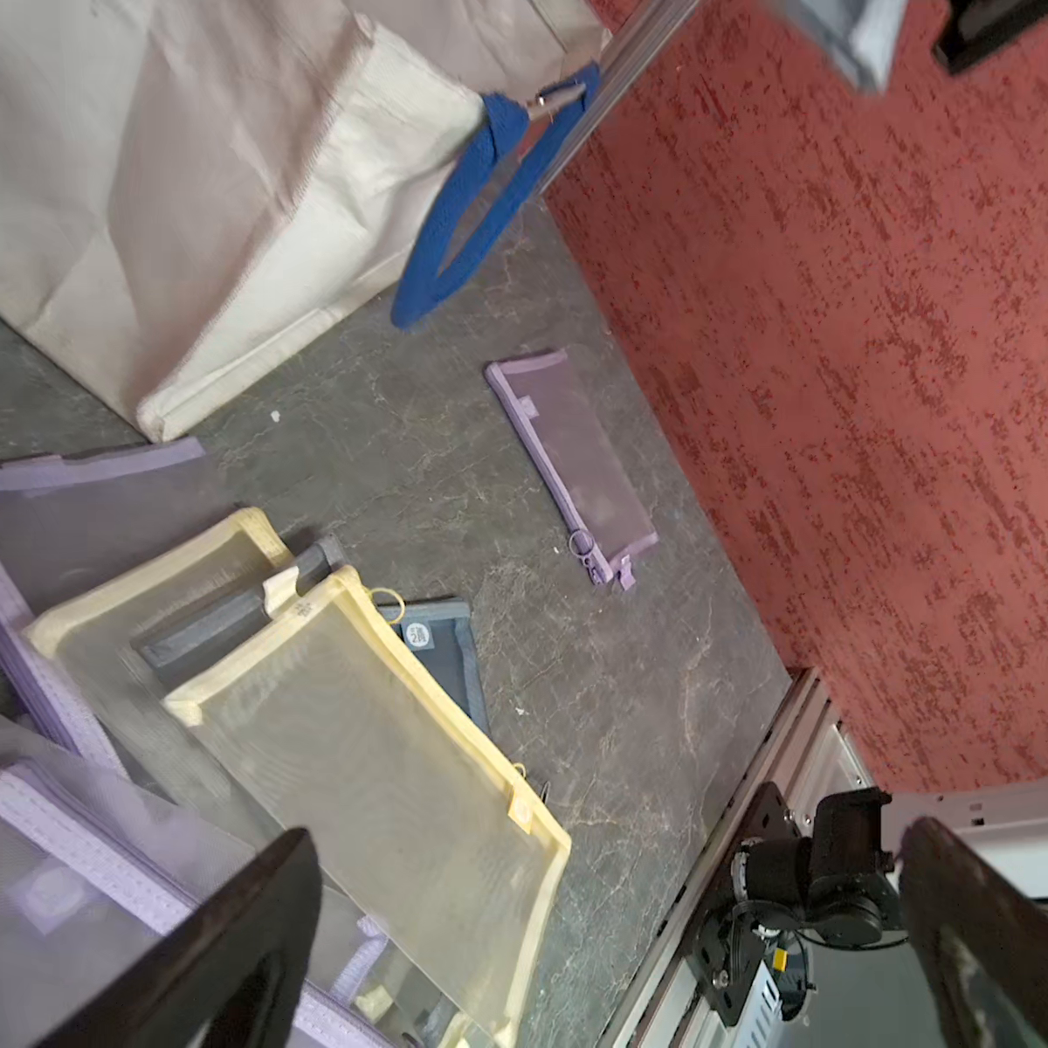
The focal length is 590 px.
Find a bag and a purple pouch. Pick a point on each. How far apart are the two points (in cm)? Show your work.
Bag: at (173, 172), depth ≈ 24.6 cm
Purple pouch: at (540, 387), depth ≈ 58.6 cm
Gap across the image ≈ 11.3 cm
Depth gap = 58.6 − 24.6 = 34.0 cm
Distance = √(gap across the image² + depth gap²) = √(11.3² + 34.0²) = 35.8 cm
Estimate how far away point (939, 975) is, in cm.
8.5
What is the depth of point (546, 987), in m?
0.37
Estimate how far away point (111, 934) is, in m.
0.21
